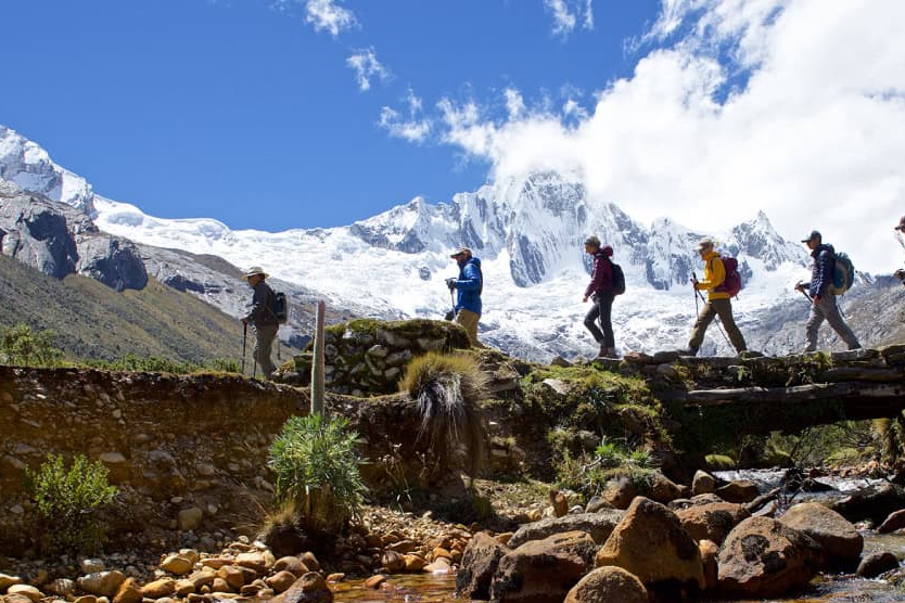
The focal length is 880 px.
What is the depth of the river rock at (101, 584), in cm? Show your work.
Edges: (76, 583), (125, 577)
True size ≈ 41.6 cm
Size in pixels = √((125 − 76)² + (583 − 577)²) = 49 px
Depth = focal length × true size / size in pixels = 880 × 41.6 / 49 = 747.1 cm
